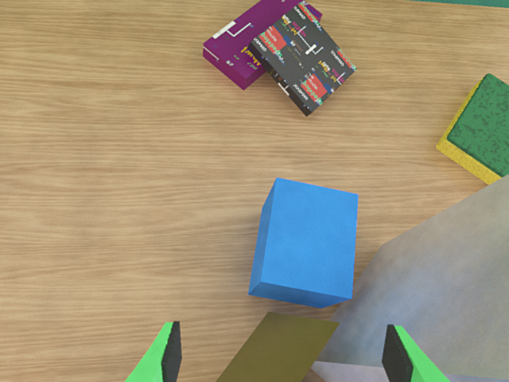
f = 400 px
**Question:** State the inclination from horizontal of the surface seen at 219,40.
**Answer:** 0 degrees

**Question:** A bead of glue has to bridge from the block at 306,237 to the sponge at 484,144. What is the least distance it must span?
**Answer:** 13.8 cm

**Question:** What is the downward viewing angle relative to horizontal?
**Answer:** 67 degrees

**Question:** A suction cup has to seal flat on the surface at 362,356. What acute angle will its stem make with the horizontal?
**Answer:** 0 degrees

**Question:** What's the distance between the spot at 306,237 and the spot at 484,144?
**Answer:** 21.9 cm

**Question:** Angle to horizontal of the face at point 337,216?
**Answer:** 0 degrees

